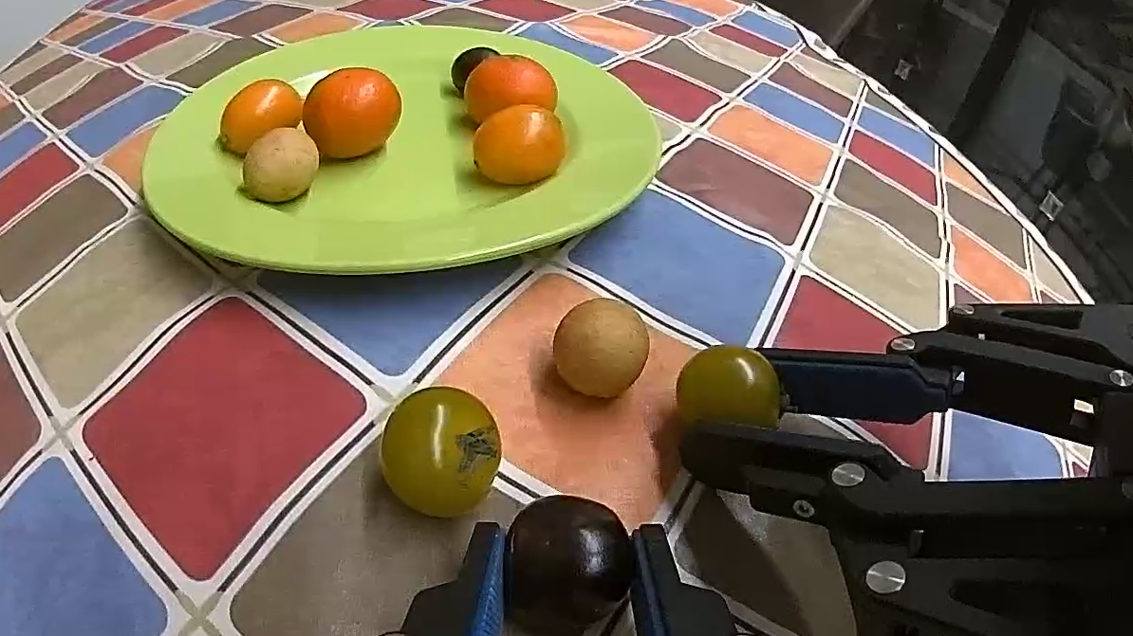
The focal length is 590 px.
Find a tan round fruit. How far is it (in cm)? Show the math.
Position in the image: (601, 349)
Opposite edges: (585, 397), (615, 301)
Apparent size = √((615 - 585)² + (397 - 301)²) = 101 px
Real size ≈ 2.7 cm
Distance = focal length · real size / apparent size = 590 · 2.7 / 101 = 15.8 cm
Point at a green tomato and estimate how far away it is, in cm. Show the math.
Position in the image: (439, 451)
Opposite edges: (419, 513), (460, 389)
Apparent size = √((460 - 419)² + (513 - 389)²) = 131 px
Real size ≈ 2.8 cm
Distance = focal length · real size / apparent size = 590 · 2.8 / 131 = 12.6 cm
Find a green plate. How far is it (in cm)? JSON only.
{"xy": [404, 224], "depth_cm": 17.6}
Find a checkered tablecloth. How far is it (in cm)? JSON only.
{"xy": [195, 432], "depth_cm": 13.3}
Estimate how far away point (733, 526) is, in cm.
14.4
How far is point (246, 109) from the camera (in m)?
0.188
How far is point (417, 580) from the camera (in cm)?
12.3
